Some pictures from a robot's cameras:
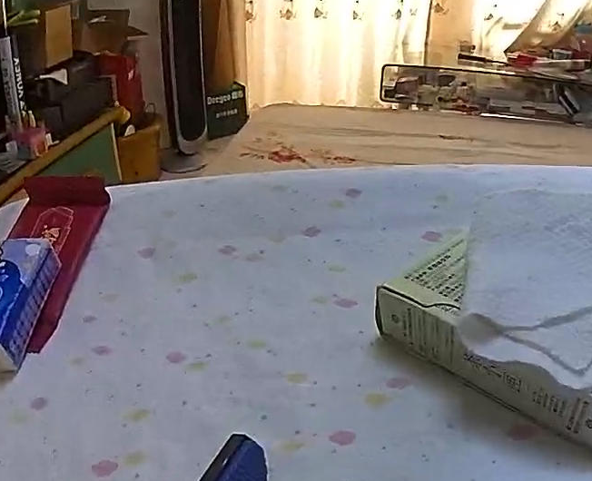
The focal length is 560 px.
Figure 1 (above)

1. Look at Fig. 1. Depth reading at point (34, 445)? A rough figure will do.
21 cm
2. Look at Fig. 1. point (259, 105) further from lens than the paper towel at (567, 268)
Yes
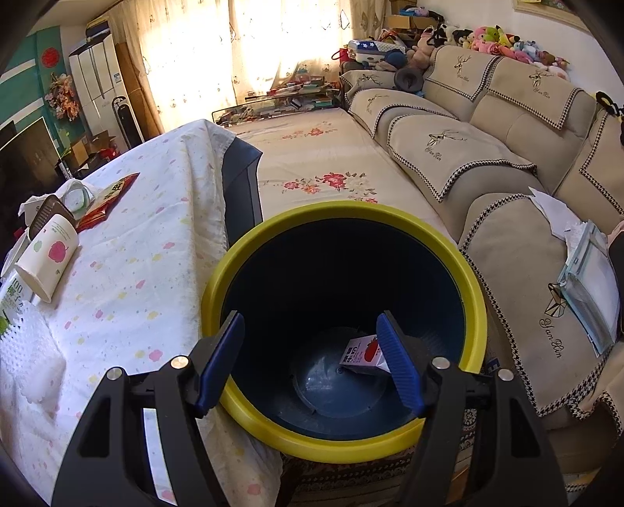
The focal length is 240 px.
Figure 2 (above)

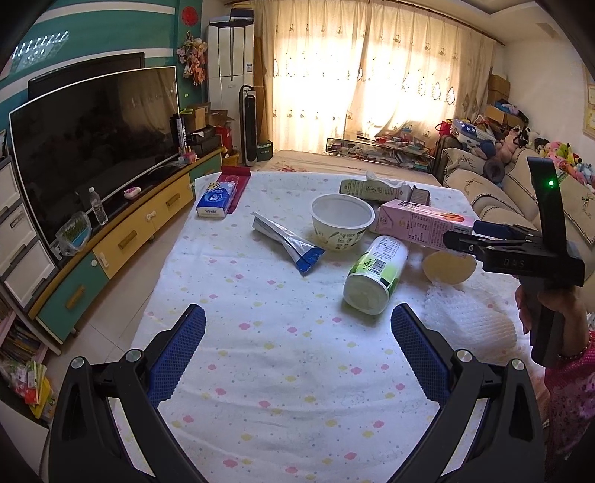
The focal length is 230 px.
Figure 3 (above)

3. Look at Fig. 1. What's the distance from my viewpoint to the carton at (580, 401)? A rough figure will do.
17 cm
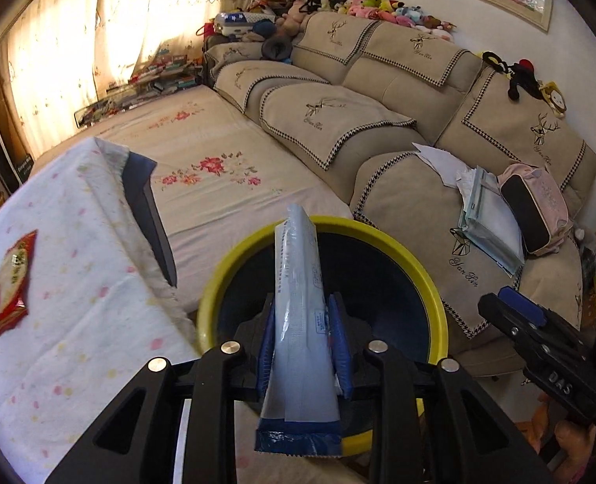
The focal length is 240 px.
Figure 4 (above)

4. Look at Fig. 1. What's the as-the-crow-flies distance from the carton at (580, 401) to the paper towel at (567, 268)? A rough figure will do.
7 cm
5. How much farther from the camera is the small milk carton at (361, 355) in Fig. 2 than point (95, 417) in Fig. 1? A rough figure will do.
8 cm
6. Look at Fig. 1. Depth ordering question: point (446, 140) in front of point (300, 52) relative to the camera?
Yes
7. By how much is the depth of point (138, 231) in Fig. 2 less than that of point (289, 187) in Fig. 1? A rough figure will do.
16 cm
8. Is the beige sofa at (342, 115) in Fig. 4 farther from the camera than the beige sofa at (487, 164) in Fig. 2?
Yes
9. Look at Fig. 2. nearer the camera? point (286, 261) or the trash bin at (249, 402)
The trash bin at (249, 402)
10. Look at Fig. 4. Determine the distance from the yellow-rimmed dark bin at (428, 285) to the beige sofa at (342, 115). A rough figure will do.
83 cm
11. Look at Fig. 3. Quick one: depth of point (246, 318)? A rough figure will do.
23 cm
